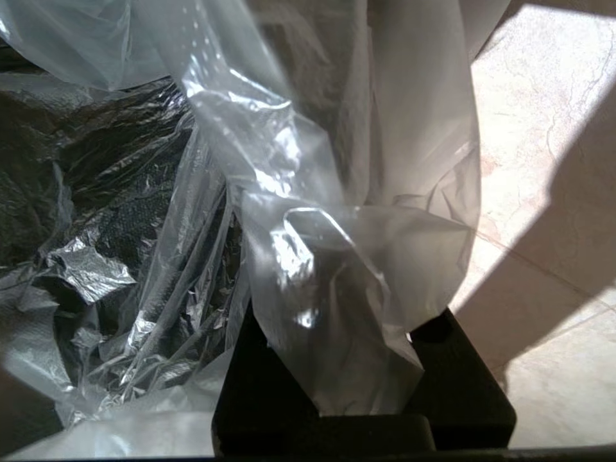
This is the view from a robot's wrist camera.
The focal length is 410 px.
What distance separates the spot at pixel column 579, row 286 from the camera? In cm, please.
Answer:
38.3 centimeters
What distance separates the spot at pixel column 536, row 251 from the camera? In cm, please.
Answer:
37.8 centimeters
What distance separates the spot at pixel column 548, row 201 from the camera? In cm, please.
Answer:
34.0 centimeters
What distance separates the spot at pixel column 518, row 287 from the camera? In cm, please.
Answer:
41.7 centimeters
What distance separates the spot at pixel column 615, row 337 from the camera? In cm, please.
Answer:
40.3 centimeters
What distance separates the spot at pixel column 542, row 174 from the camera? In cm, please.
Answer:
32.7 centimeters
